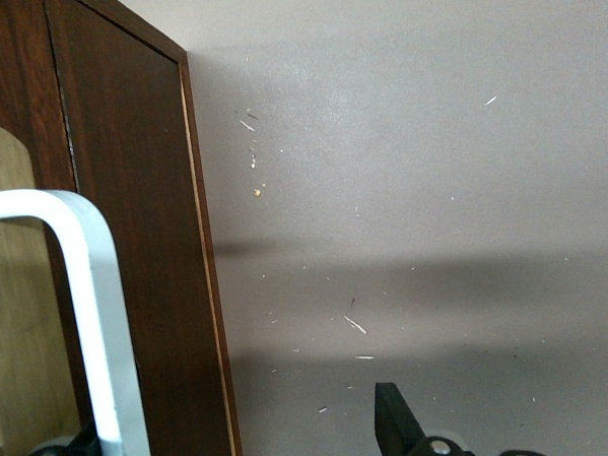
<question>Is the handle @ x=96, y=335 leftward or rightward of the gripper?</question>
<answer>left</answer>
